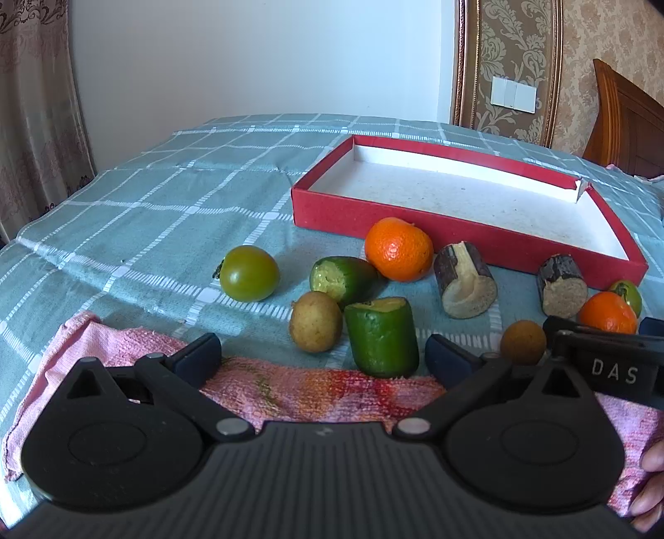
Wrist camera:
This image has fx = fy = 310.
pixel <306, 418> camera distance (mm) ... 108
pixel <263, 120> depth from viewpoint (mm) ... 637
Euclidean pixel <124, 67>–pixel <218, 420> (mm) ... 1091
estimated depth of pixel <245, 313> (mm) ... 176
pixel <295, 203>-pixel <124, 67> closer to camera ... pixel <295, 203>
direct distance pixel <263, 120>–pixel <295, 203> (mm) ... 499
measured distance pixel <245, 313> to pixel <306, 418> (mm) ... 84
